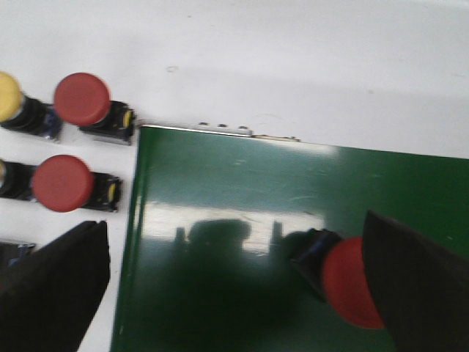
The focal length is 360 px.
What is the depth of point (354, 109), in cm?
32.2
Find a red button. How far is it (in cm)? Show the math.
Position in the image: (62, 180)
Endpoints: (42, 163), (83, 204)
Size in the image = √((83 - 42)² + (204 - 163)²) = 58 px
Physical size ≈ 3.8 cm
Distance from the camera = focal length · physical size / size in the image = 360 · 3.8 / 58 = 23.6 cm
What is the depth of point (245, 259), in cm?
23.1
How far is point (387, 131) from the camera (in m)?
0.32
